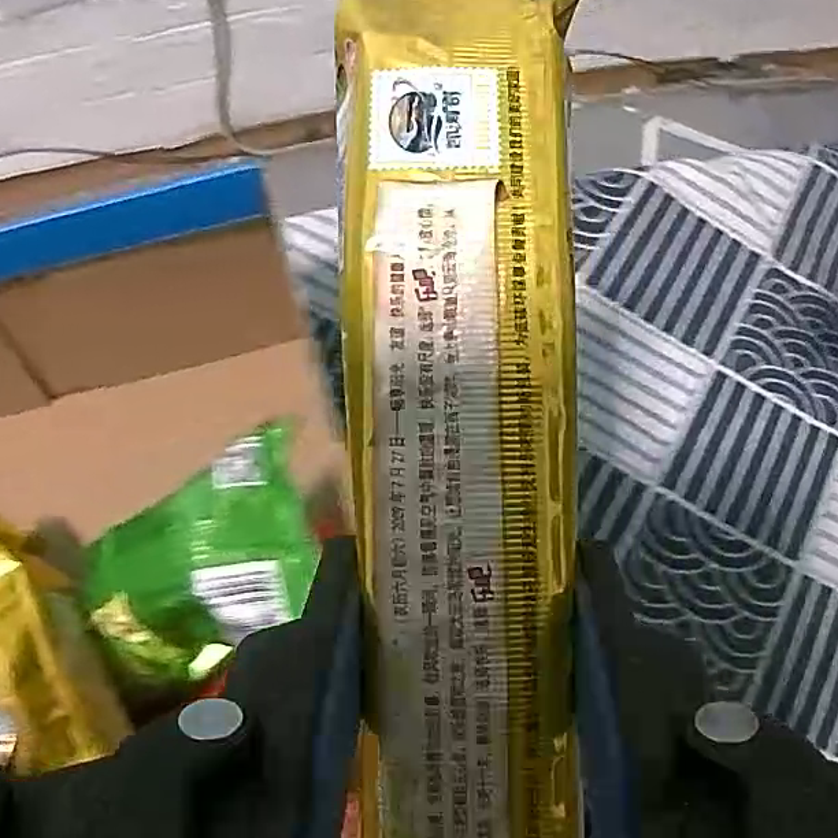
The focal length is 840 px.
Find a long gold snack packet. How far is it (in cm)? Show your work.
Position in the image: (447, 73)
Endpoints: (364, 582), (572, 580)
Apparent span = √((572 - 364)² + (582 - 580)²) = 208 px
Real span ≈ 2.7 cm
Depth = focal length · real span / apparent span = 840 · 2.7 / 208 = 10.9 cm
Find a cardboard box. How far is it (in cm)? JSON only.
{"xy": [58, 363], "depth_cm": 34.2}
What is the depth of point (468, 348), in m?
0.112
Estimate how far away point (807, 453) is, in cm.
36.2
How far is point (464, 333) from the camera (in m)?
0.113
